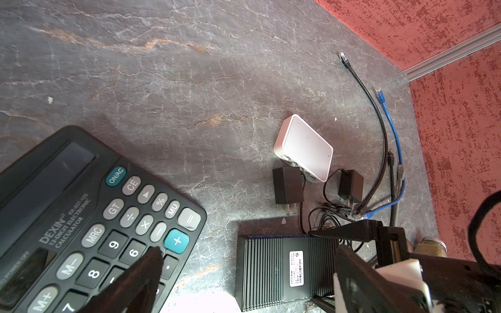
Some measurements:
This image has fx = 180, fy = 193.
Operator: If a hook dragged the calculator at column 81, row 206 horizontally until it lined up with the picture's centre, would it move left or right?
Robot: right
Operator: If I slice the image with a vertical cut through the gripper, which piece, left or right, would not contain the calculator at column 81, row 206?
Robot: right
